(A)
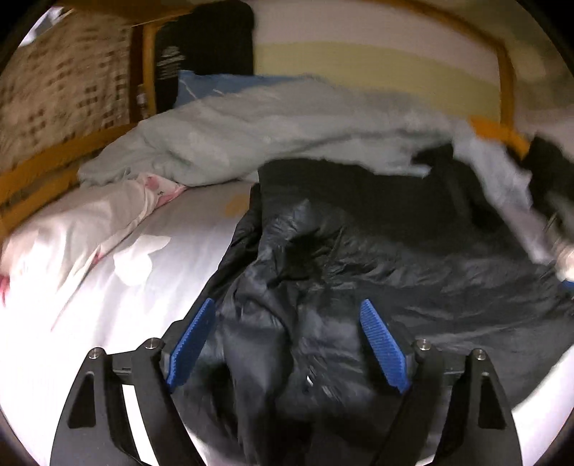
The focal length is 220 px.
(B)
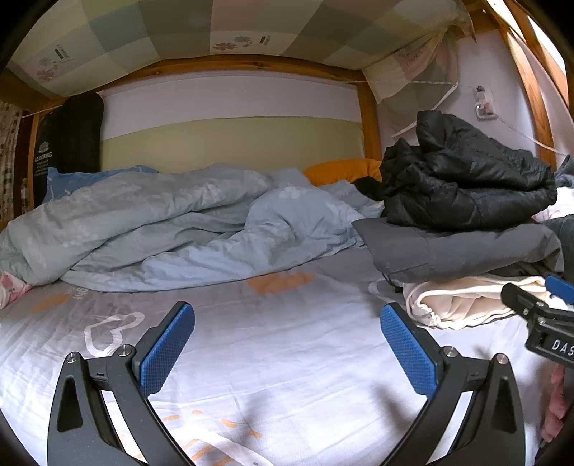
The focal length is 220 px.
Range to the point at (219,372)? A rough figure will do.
The estimated depth of the point at (219,372) from the camera is 201 millimetres.
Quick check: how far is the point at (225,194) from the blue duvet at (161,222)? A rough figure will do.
The distance of the point at (225,194) from the blue duvet at (161,222) is about 207 millimetres.
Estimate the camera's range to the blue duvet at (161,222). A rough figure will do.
Along the camera's viewing axis, the blue duvet at (161,222) is 535 millimetres out.
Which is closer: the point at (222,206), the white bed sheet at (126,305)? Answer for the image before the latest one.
Measured from the camera, the closer of the point at (222,206) and the white bed sheet at (126,305) is the white bed sheet at (126,305).
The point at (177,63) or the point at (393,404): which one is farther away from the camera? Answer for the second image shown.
Of the point at (177,63) and the point at (393,404), the one with the larger depth is the point at (177,63).
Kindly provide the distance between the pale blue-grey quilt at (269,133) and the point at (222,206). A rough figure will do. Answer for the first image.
The direct distance between the pale blue-grey quilt at (269,133) and the point at (222,206) works out to 220 millimetres.
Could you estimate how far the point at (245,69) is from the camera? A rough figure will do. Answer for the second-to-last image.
The point at (245,69) lies at roughly 730 millimetres from the camera.
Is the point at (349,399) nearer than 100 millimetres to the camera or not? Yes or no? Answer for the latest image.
no
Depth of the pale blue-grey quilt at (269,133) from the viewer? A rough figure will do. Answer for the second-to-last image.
Looking through the camera, the pale blue-grey quilt at (269,133) is about 498 millimetres away.
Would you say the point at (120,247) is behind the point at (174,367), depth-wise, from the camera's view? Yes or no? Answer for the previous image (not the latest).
yes
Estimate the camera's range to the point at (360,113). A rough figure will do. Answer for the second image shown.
From the lens, the point at (360,113) is about 1120 millimetres away.
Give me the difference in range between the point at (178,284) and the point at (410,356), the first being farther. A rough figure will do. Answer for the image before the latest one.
The additional distance from the camera to the point at (178,284), beyond the point at (410,356), is 183 millimetres.
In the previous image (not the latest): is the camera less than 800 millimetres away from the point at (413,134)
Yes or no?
yes
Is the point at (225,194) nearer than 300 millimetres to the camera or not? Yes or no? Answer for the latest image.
no
